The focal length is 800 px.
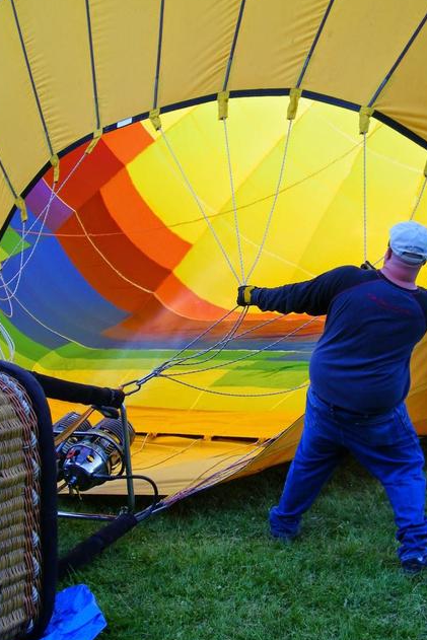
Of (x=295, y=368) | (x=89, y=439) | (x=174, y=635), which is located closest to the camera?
(x=174, y=635)

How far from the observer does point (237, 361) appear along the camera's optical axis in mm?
4136

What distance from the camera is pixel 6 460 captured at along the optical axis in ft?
6.04

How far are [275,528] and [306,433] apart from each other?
378 mm

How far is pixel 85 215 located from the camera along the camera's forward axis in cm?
454

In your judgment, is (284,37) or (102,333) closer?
(284,37)

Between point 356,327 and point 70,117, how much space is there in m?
1.55

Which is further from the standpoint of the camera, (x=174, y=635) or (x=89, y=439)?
(x=89, y=439)

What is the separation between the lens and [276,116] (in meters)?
4.49

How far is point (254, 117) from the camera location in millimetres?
4492

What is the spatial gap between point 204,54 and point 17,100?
89 cm

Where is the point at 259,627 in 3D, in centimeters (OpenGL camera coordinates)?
(13, -85, -220)

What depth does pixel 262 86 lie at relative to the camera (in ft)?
9.64

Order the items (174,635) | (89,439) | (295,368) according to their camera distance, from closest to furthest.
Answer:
(174,635) < (89,439) < (295,368)

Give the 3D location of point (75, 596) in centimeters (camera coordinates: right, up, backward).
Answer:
(-38, -76, -219)

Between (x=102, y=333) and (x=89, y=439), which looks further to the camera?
(x=102, y=333)

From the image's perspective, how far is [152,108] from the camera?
10.1ft

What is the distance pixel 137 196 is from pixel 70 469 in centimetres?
231

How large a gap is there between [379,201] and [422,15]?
5.10 feet

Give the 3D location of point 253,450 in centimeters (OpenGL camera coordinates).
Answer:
(18, -59, -356)

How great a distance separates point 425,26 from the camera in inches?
105

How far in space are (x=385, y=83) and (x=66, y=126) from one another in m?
1.30

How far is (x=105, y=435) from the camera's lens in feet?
9.20
